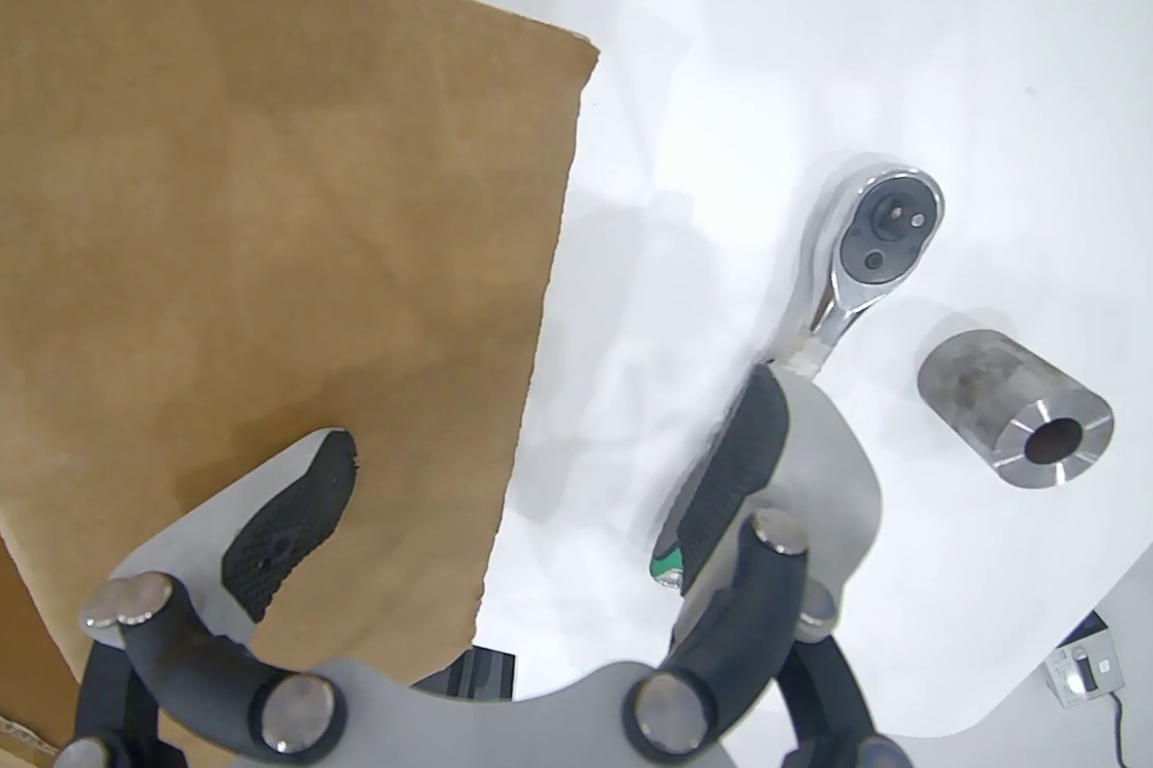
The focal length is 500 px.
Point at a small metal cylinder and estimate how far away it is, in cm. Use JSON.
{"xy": [1025, 417], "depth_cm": 14.9}
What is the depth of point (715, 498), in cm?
9.2
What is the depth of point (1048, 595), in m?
0.231
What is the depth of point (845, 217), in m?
0.165
